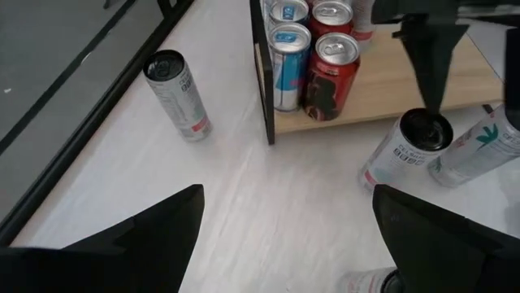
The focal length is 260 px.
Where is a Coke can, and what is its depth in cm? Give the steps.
Location: (331, 17)
Endpoints: (309, 21), (352, 14)
Apparent span = sqrt((352 - 309)^2 + (21 - 14)^2) = 44 px
Real span: about 5.8 cm
Depth = focal length * real span / apparent span = 260 * 5.8 / 44 = 34.3 cm
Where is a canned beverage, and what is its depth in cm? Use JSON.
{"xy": [165, 69], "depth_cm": 33.1}
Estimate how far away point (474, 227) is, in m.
0.068
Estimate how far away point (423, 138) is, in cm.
27.4
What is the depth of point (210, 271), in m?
0.364
